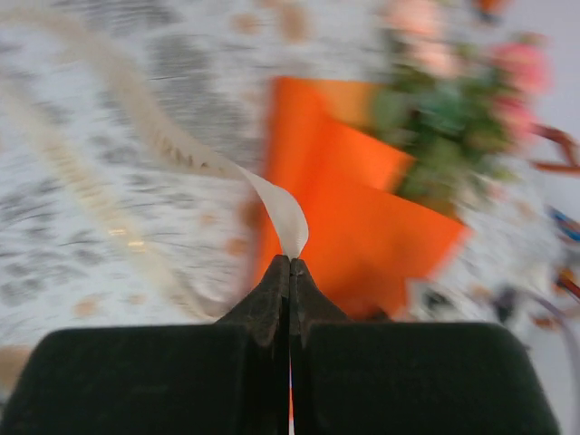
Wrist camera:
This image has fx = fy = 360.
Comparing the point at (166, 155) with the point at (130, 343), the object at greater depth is the point at (166, 155).
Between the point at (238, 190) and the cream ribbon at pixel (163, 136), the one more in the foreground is the cream ribbon at pixel (163, 136).
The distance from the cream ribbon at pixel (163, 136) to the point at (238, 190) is 9.2 centimeters.
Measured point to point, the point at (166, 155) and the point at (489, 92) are 39.5 centimeters apart.
